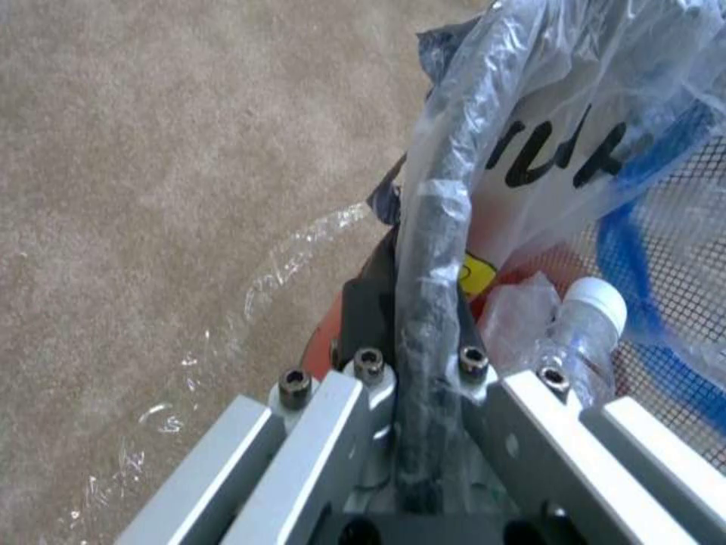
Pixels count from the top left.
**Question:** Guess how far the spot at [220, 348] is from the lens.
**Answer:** approx. 17.3 inches

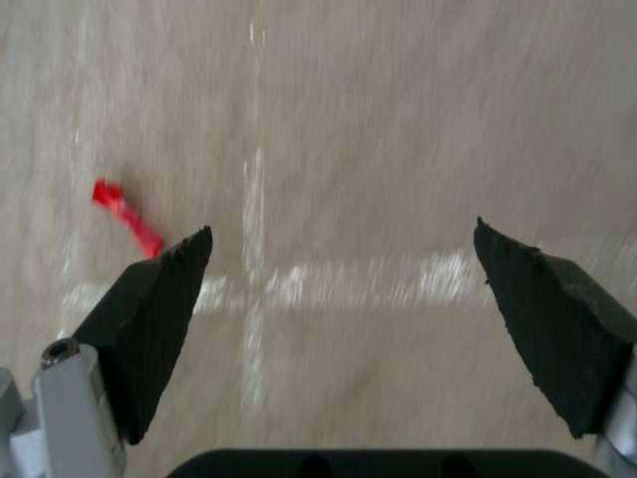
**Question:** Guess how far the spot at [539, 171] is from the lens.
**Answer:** approx. 13.5 inches

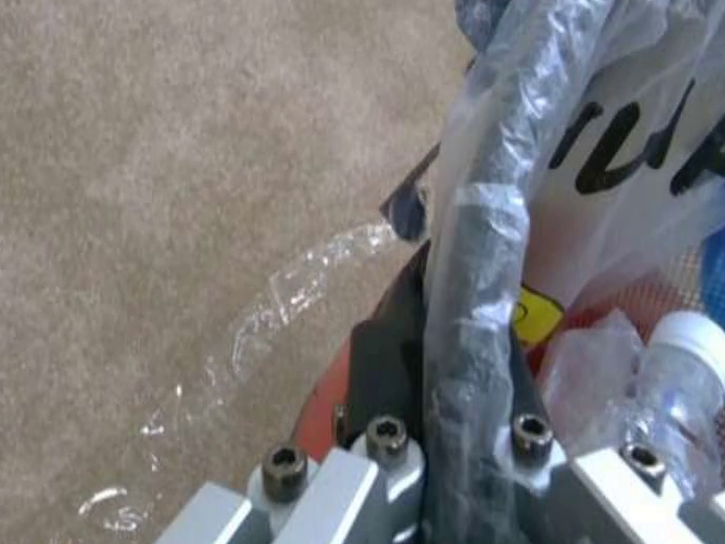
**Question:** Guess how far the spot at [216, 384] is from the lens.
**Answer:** approx. 17.4 inches

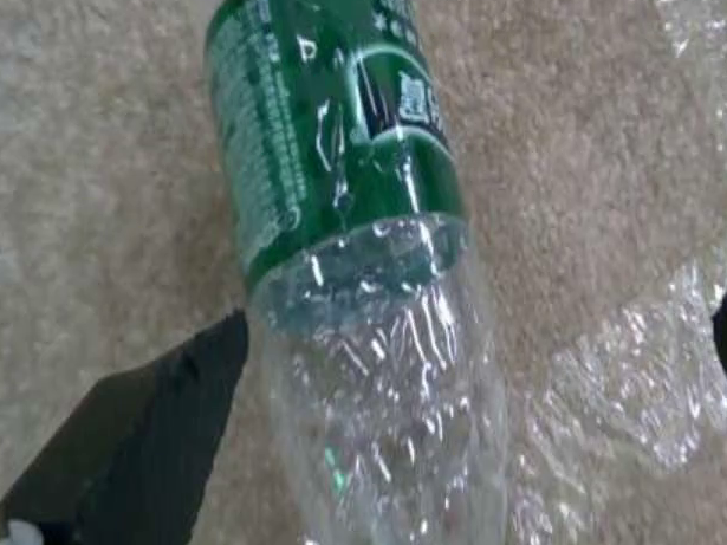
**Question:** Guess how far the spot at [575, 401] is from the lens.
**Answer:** approx. 7.0 inches

